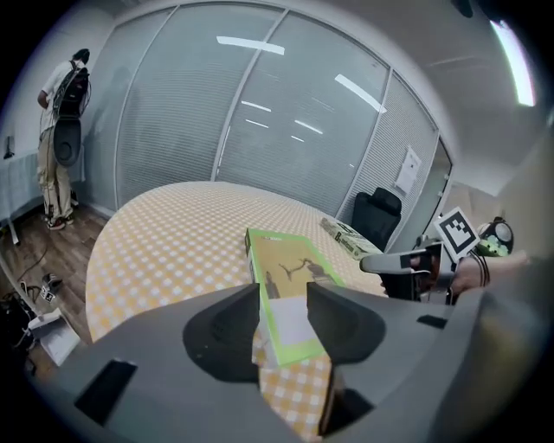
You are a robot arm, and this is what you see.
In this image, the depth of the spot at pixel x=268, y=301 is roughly 14.4 centimetres.
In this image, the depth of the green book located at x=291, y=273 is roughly 19.9 centimetres.
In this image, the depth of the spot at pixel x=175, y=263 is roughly 16.4 centimetres.
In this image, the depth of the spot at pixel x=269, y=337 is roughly 11.7 centimetres.
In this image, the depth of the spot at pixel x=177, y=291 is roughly 13.0 centimetres.
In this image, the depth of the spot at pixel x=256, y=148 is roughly 84.5 centimetres.
